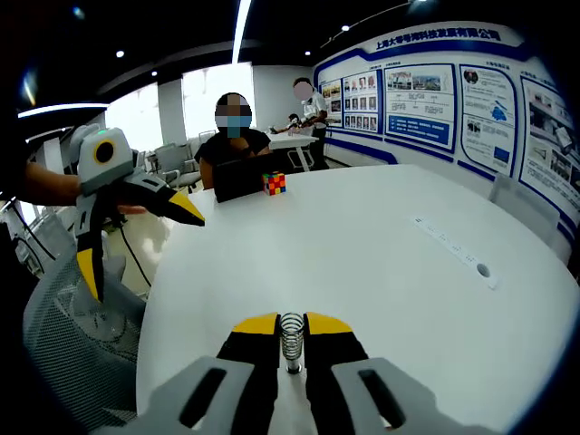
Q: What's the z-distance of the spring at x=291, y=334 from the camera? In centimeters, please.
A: 10.7 centimeters
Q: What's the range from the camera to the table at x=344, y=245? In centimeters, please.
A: 34.5 centimeters
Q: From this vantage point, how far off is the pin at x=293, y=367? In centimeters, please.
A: 14.9 centimeters
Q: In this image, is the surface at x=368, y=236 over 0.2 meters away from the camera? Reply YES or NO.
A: YES
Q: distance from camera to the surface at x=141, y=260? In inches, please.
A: 58.8 inches
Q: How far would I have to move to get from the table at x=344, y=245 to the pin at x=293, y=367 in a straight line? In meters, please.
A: 0.240 meters
